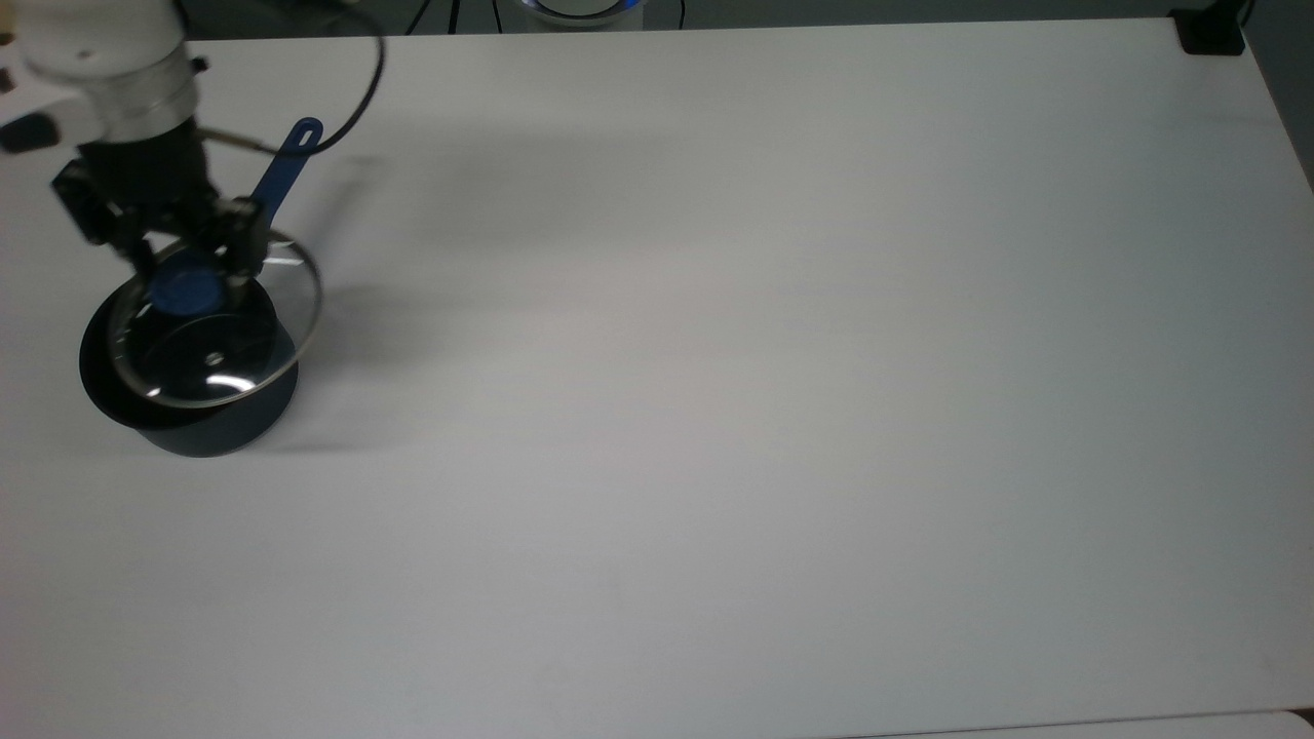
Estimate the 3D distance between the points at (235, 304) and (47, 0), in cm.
27.2
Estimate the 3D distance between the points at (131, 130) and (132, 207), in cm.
9.5
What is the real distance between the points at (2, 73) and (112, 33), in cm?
7.9
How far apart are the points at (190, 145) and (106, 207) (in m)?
0.127
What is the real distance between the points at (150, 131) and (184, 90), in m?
0.032
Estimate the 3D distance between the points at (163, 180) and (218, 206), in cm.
4.6
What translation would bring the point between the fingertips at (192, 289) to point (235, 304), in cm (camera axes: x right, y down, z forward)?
3.6, 1.2, -0.5
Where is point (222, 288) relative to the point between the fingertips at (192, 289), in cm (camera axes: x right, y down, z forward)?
3.5, 0.1, -2.5
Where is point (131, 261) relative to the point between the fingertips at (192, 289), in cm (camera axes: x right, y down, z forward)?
-2.8, -1.8, -3.3
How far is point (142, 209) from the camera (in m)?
0.633
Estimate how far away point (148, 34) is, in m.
0.518
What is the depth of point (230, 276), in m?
0.681
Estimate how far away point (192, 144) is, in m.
0.593
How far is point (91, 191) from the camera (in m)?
0.638
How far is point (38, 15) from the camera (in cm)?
48.5
